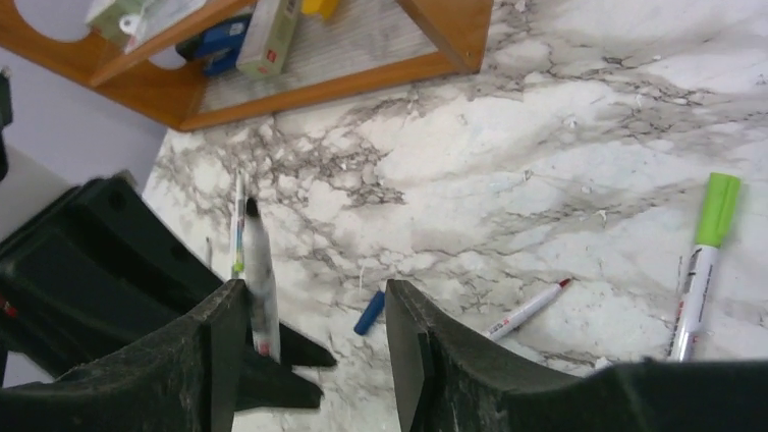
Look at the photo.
- sideways move to the green cap at pixel (x=724, y=184): right by 21.0 centimetres
- gripper lateral delta to the red-ended pen at pixel (x=544, y=297): right by 13.7 centimetres
- the green cap at pixel (x=724, y=184) forward distance from tips along the gripper's pointing direction: 8.2 centimetres
